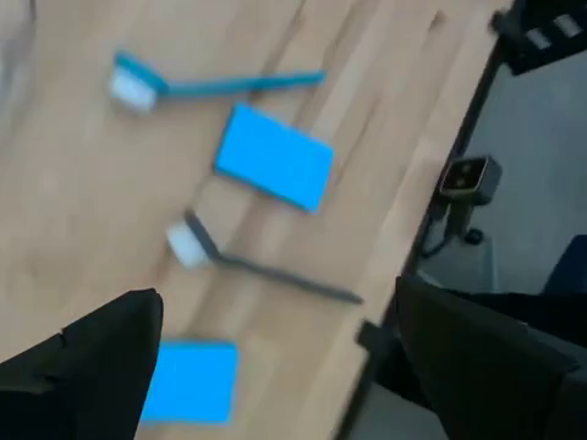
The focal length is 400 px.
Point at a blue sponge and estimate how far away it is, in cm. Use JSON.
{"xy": [272, 157], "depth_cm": 35.4}
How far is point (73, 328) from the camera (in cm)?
7.8
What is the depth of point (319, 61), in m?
0.39
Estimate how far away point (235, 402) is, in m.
0.35
